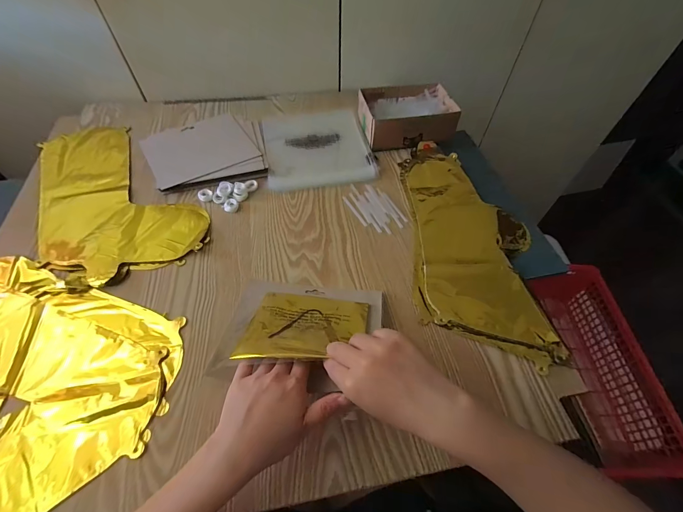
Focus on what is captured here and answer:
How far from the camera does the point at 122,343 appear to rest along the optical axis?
1.354 feet

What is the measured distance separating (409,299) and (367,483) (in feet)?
0.752

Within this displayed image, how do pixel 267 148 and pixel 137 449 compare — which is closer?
pixel 137 449

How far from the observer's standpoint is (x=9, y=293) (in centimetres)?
45.2

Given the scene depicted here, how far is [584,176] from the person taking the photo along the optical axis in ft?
3.605

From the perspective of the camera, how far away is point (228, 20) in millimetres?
836

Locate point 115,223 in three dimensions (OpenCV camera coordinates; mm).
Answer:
(-377, -54, 527)

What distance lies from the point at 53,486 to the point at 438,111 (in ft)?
2.627

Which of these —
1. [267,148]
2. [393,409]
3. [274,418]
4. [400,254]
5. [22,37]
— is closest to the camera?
[393,409]

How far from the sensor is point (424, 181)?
0.610m

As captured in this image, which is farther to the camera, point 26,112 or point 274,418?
point 26,112

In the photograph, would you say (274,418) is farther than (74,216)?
No

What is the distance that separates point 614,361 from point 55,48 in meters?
1.830

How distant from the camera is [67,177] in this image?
59.0 cm

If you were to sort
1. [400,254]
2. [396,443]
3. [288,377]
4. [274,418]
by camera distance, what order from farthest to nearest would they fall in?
1. [400,254]
2. [396,443]
3. [288,377]
4. [274,418]

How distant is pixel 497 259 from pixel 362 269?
218mm

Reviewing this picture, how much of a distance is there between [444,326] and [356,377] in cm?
21.3

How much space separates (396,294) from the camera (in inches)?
18.20

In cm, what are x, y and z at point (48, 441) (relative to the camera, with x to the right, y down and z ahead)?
(-32.2, 20.4, 34.8)

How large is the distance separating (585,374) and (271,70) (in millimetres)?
1222

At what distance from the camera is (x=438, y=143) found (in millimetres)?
658

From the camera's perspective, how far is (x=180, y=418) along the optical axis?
364mm

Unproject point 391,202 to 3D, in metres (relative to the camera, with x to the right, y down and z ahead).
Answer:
(0.091, -0.099, 0.577)
